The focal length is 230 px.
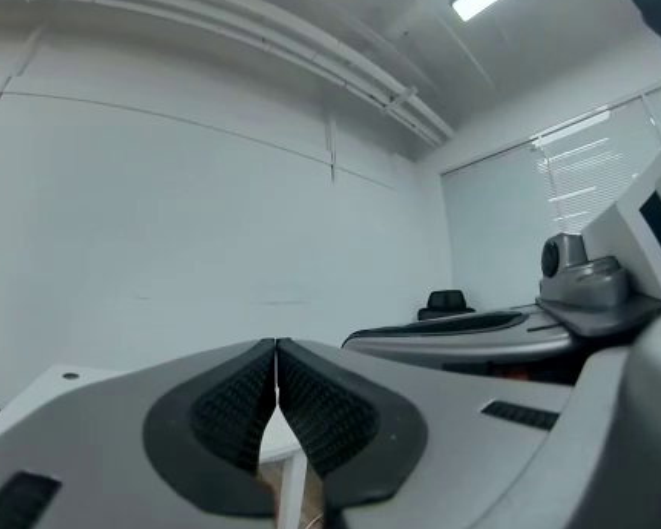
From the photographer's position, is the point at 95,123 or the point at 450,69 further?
the point at 450,69

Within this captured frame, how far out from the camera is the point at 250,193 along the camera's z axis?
1.267 m

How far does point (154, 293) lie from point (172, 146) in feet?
2.683

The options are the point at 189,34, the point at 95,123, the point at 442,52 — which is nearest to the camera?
the point at 95,123

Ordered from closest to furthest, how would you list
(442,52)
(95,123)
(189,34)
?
1. (95,123)
2. (189,34)
3. (442,52)

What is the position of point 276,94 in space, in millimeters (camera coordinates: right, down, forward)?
(-356, -1283, 1424)

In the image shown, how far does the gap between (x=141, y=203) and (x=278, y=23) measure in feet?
4.371

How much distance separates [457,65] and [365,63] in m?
1.449

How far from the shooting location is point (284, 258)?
4.568ft

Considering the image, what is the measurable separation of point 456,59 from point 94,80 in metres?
3.133

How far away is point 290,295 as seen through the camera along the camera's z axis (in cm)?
140.5

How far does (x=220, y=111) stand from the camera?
1146mm

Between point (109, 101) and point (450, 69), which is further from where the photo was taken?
point (450, 69)

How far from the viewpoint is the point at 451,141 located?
2.106m

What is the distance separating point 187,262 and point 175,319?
0.298 meters

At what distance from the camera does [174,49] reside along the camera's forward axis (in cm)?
91.6

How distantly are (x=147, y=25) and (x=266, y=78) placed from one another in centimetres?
102.7

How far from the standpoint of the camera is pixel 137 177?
85.8 cm

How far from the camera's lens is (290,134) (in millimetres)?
1475

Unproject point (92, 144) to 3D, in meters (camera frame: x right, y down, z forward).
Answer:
(-1.196, -0.580, 0.685)

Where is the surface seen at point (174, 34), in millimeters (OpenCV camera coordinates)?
(-1039, -1639, 899)

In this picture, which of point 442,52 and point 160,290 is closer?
point 160,290

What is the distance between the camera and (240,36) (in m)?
0.903
